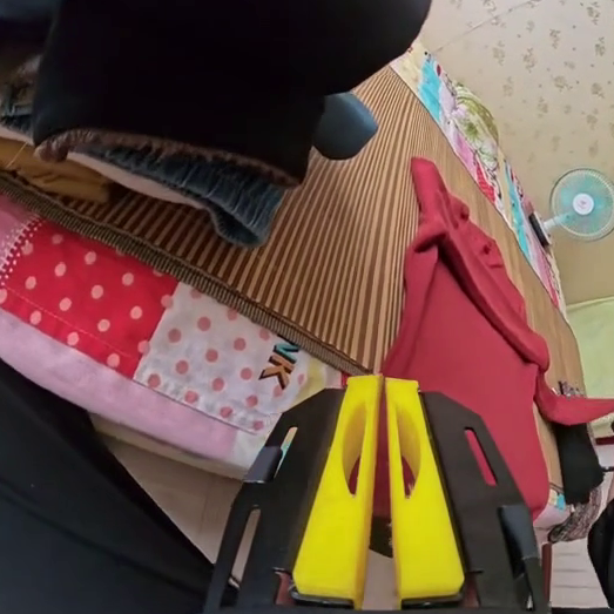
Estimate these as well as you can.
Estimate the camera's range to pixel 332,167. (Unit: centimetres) 46.6 cm
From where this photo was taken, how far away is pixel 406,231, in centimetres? 54.2 cm
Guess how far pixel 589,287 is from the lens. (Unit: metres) 2.039 m
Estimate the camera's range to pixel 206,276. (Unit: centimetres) 28.5 cm
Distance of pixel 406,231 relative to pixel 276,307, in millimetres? 323 mm
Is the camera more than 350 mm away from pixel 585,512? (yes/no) yes
